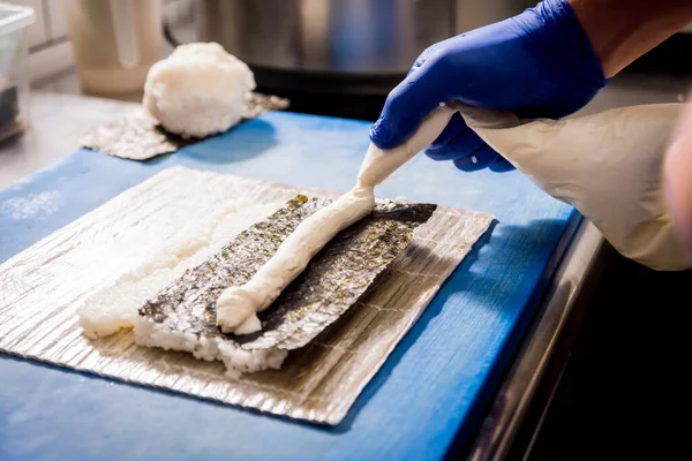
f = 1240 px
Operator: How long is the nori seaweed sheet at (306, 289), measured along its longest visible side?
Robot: 20.6 cm.
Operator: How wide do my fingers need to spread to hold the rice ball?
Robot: 10.0 cm.
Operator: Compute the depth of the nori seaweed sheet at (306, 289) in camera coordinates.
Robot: 81.4 cm.
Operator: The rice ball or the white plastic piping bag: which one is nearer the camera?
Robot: The white plastic piping bag.
